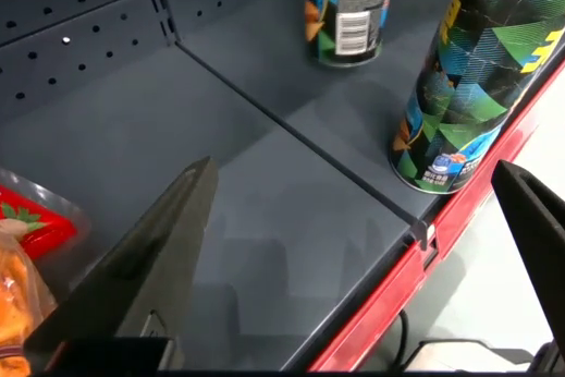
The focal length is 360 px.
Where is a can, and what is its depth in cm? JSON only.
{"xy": [346, 8], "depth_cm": 28.3}
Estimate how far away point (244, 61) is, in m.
0.34
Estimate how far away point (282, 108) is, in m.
0.31
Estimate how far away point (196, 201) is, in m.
0.11
